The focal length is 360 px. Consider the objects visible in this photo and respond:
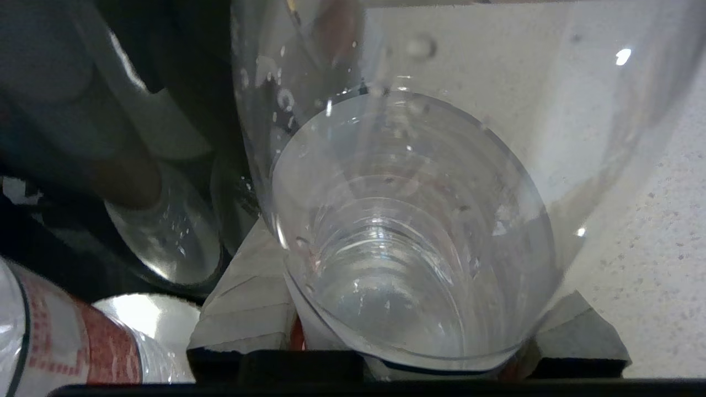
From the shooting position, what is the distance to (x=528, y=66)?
306mm

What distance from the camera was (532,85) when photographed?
0.294 m

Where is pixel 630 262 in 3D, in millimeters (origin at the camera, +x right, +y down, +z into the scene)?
(168, 38, 214)

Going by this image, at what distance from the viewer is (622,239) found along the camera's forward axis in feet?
0.730

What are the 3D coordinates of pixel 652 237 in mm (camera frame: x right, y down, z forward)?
(191, 24, 225)

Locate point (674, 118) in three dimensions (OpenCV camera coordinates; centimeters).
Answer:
(26.1, -6.7, 28.6)

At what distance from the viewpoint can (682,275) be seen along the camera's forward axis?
0.212 m

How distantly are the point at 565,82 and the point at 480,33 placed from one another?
0.288 ft

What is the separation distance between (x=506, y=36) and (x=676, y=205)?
19.6 cm

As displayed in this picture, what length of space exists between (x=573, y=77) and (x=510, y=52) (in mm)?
57

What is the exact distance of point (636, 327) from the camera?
193 millimetres

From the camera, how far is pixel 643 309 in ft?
0.653

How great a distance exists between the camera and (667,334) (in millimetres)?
192

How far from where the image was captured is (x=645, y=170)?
0.254 metres

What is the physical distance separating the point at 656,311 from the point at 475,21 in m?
0.275

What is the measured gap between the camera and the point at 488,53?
1.021 ft
